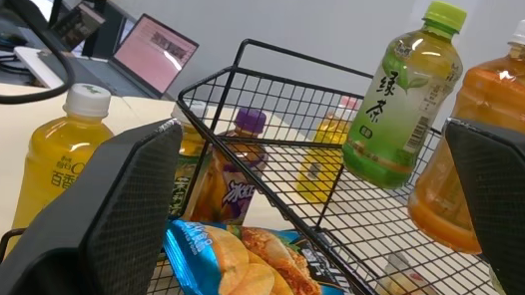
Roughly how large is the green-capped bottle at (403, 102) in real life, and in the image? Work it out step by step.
True span: about 14.6 cm
Opposite edges: (365, 178), (452, 5)
Apparent span = sqrt((452 - 365)^2 + (178 - 5)^2) = 194 px
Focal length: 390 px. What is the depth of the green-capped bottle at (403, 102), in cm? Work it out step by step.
Distance from the camera = focal length * true span / apparent span = 390 * 14.6 / 194 = 29.4 cm
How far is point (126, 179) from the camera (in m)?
0.067
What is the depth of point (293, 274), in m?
0.287
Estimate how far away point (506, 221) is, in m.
0.077
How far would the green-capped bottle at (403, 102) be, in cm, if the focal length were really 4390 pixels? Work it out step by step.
Distance from the camera = focal length * true span / apparent span = 4390 * 14.6 / 194 = 330.4 cm
